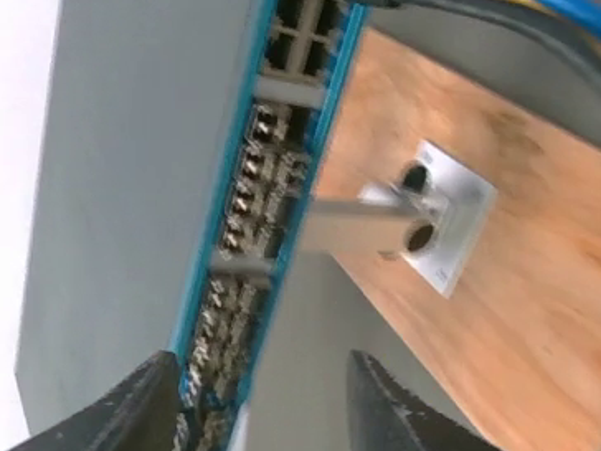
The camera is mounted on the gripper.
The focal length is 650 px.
depth from camera for the spot at pixel (x=385, y=207)
491 mm

which one is more distant the spot at pixel (x=562, y=137) or the spot at pixel (x=444, y=23)
The spot at pixel (x=444, y=23)

whether the spot at pixel (x=151, y=66) is farther from the viewer than the spot at pixel (x=563, y=22)
Yes

Would the spot at pixel (x=167, y=45) be more than 100 mm from the camera in this shot?
Yes

